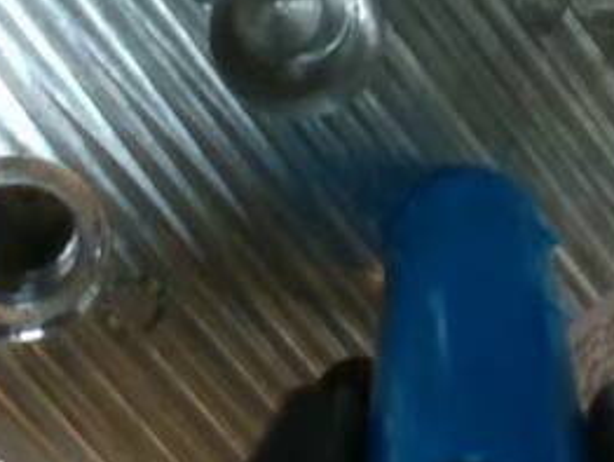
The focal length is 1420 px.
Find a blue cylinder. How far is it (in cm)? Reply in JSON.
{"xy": [479, 418], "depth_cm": 9.4}
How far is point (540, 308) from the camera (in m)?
0.11
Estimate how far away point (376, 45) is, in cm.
15.2
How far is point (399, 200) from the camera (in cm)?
15.4
